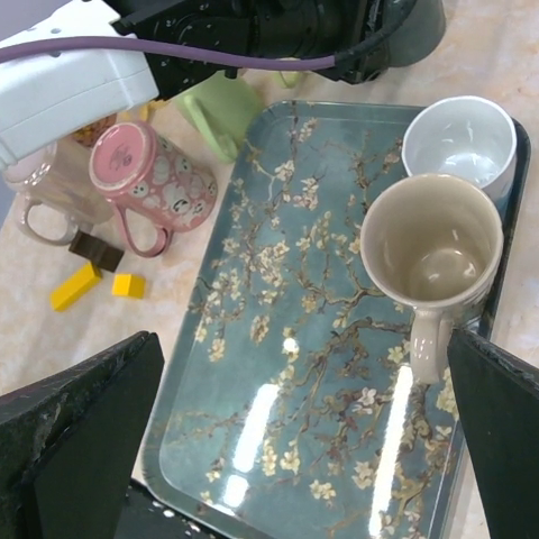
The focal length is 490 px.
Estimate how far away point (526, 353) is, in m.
0.411
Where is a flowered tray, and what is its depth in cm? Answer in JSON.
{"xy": [290, 338], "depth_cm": 48.7}
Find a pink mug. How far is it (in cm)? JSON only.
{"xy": [149, 168], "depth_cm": 47.7}
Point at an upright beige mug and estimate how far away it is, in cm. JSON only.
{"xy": [431, 241], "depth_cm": 42.8}
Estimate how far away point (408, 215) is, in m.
0.363
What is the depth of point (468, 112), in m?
0.398
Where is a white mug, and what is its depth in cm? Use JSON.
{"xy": [460, 140], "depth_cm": 42.9}
